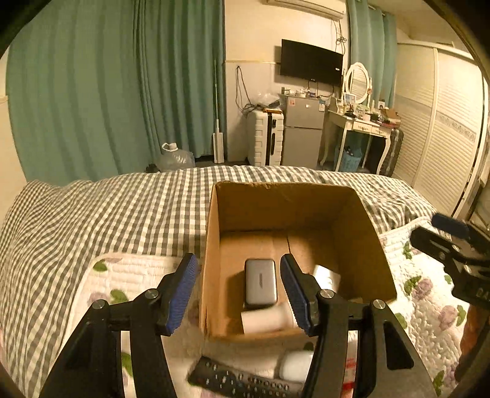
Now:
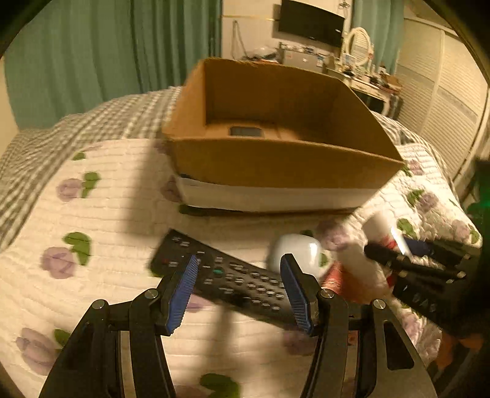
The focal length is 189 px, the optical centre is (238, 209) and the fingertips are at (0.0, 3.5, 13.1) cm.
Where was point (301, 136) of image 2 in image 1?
[310, 246]
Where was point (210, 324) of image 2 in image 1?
out of view
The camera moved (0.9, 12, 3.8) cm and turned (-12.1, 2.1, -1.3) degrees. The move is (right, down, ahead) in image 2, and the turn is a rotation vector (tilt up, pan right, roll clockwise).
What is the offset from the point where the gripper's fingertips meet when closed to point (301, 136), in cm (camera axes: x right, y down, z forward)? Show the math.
Same point in image 1: (310, 246)
Lens distortion: too large to triangulate
Depth ≈ 28.2 cm
Right of the camera ≈ 10.5 cm
Down from the camera ≈ -12.1 cm
Offset = (right, down, depth) - fingertips = (10.5, -12.1, 28.2) - (0.0, 3.5, 13.1) = (10.5, -15.6, 15.1) cm
Between the fingers? no
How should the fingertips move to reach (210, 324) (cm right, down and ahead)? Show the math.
Same point in image 1: out of view, so can't triangulate
Depth ≈ 13.9 cm
Right of the camera ≈ -2.4 cm
Down from the camera ≈ 9.8 cm
Offset = (right, down, depth) - fingertips = (-2.4, 9.8, 13.9) - (0.0, 3.5, 13.1) = (-2.4, 6.3, 0.8) cm
Between the fingers? no
